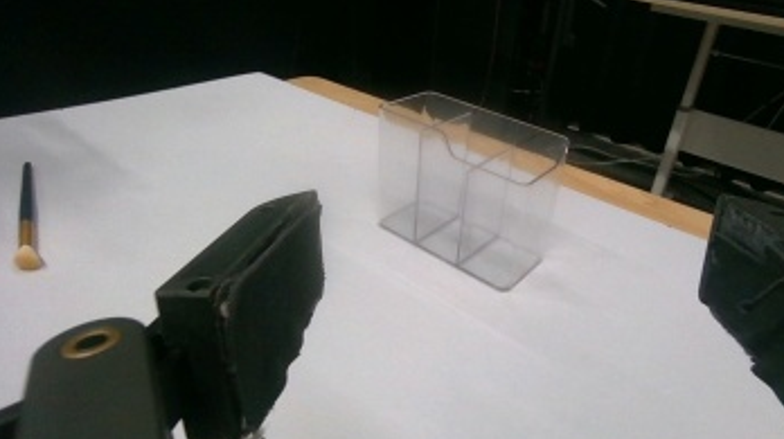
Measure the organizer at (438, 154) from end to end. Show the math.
Physical size ~ 13.3 cm
Opposite edges: (379, 160), (550, 219)
Size in the image = sqrt((550 - 379)**2 + (219 - 160)**2) = 181 px
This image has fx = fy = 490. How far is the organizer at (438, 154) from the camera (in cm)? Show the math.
Distance from the camera = focal length * physical size / size in the image = 490 * 13.3 / 181 = 36.0 cm
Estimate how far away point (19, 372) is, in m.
0.25
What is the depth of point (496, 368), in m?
0.28
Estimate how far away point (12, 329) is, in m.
0.27
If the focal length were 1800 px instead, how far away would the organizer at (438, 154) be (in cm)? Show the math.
Distance from the camera = focal length * physical size / size in the image = 1800 * 13.3 / 181 = 132.3 cm
